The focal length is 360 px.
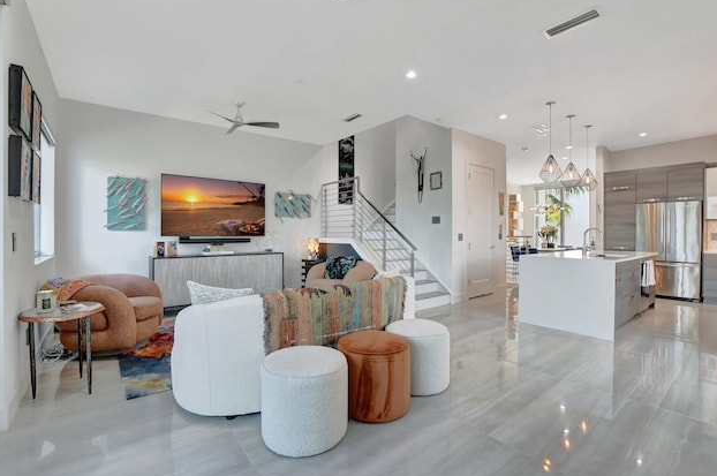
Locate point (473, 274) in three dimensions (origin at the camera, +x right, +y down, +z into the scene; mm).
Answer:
(2065, 662, 6515)

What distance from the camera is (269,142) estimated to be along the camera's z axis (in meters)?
6.74

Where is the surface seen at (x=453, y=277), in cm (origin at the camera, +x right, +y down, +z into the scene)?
(160, 66, 609)

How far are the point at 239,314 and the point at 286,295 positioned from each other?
341 millimetres

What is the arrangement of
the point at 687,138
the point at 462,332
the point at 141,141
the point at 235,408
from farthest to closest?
1. the point at 687,138
2. the point at 141,141
3. the point at 462,332
4. the point at 235,408

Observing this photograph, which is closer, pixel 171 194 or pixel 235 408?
pixel 235 408

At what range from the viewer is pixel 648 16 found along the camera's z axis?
9.63 feet

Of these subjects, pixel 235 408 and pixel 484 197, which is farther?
pixel 484 197

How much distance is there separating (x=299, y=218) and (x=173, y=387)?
4.80m

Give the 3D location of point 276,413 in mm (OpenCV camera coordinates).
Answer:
(-451, 957, 1974)

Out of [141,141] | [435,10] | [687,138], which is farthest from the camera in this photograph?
[687,138]

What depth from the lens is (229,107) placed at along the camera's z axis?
5193mm

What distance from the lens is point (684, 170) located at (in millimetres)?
6436

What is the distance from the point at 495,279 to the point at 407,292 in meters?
4.31

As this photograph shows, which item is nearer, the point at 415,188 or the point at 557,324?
the point at 557,324

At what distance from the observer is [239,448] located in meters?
2.03

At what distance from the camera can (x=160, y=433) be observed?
219 centimetres

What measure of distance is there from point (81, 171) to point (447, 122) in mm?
5404

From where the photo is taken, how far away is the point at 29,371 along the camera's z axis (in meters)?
2.89

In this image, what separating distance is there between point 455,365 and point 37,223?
5.12 meters

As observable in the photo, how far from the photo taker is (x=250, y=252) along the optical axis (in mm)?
6170

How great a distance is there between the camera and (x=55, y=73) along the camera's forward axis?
4.08m

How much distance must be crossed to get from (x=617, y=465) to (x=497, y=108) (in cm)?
448
